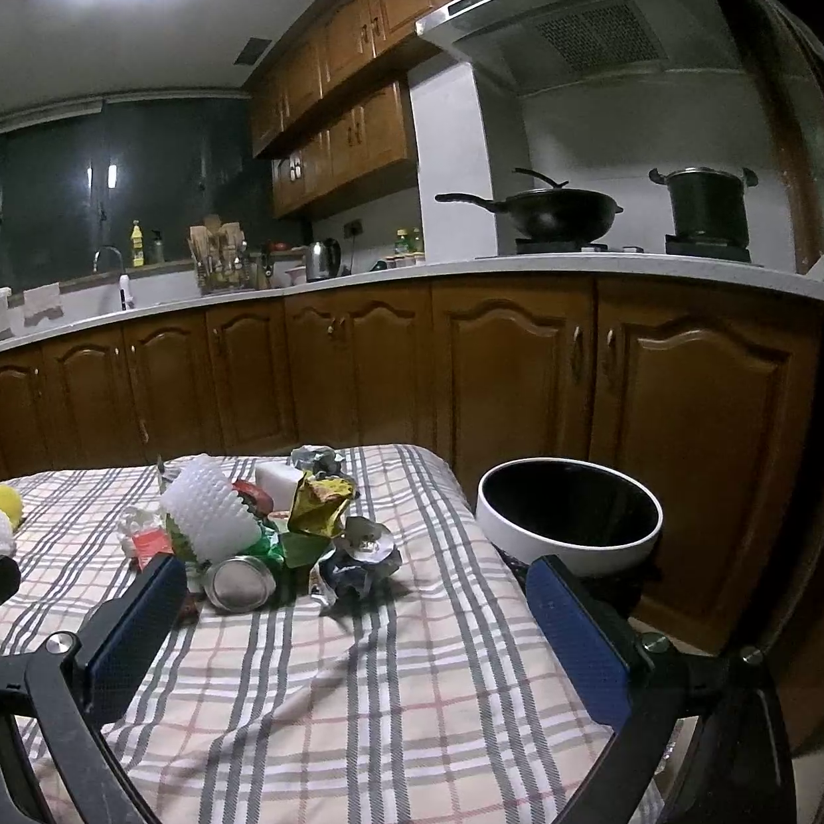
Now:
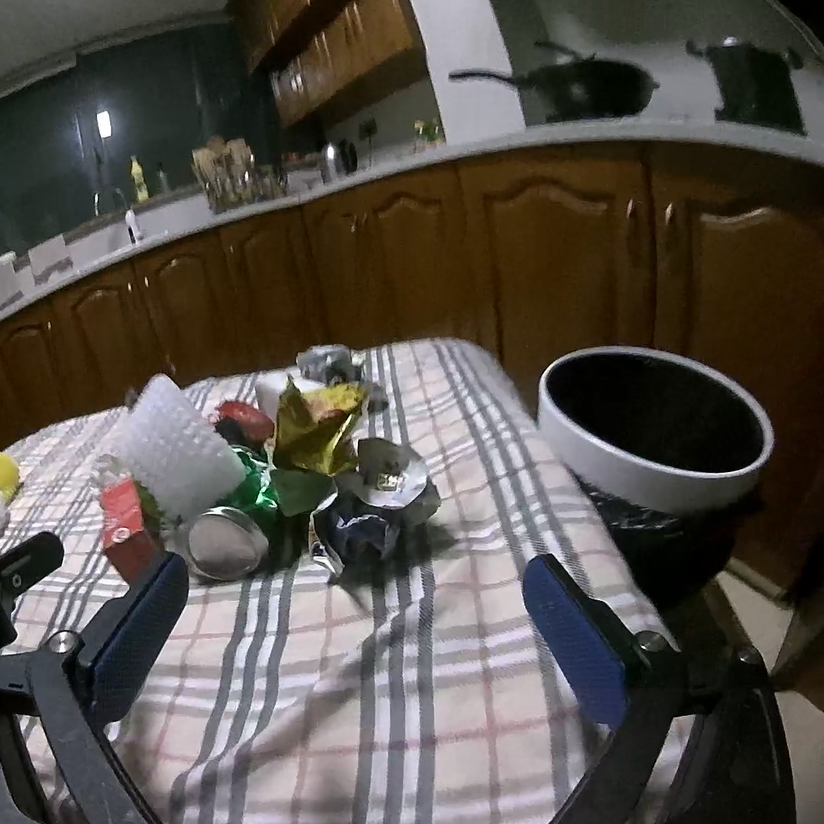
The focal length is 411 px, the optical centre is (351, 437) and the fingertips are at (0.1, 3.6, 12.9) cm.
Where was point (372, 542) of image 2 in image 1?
[354, 586]
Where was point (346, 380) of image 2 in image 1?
[329, 472]
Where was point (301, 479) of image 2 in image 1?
[304, 540]
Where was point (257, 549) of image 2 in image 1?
[267, 589]
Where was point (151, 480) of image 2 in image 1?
[192, 531]
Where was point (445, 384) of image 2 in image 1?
[405, 482]
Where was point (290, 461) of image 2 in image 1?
[298, 527]
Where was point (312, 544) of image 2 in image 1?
[311, 586]
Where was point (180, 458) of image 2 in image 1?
[218, 517]
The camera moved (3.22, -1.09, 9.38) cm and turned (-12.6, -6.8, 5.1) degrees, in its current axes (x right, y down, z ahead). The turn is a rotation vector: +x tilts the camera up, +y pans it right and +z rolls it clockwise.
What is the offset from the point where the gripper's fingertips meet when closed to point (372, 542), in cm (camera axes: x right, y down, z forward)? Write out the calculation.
Same point in image 1: (354, 586)
Lens distortion: too large to triangulate
Depth by eye ≈ 19.5 cm
Right of the camera = (x - centre x) · depth / focal length = (372 - 351) · 19.5 / 411 = 1.0 cm
Down from the camera = (y - centre y) · depth / focal length = (542 - 437) · 19.5 / 411 = 5.0 cm
From the fingertips = (right, down, depth) - fingertips = (1.0, 5.0, 19.5) - (0.1, 3.6, 12.9) = (0.9, 1.4, 6.6) cm
If I closed now, would that point be between the fingertips? no
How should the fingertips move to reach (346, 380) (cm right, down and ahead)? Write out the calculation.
Same point in image 1: (329, 472)
Lens distortion: small
With the camera's turn undone = (329, 472) rotated by (12.6, 6.8, -5.1) degrees = (377, 381)
Parallax in x = 377 - 346 = 31 px
Pixels from centre = 377 - 351 = 26 px
Depth = (focal length · move right - pixels from centre · move ahead) / parallax = (411 · 3.22 - 26 · 9.38) / 31 = (1323.42 - 243.88) / 31 = 1079.54 / 31 = 34.8 cm
Right of the camera = (x - centre x) · depth / focal length = (346 - 351) · 34.8 / 411 = -0.4 cm
Down from the camera = (y - centre y) · depth / focal length = (380 - 437) · 34.8 / 411 = -4.8 cm
From the fingertips = (right, down, depth) - fingertips = (-0.4, -4.8, 34.8) - (0.1, 3.6, 12.9) = (-0.5, -8.4, 21.9) cm
If I closed now, would that point be between the fingertips? no
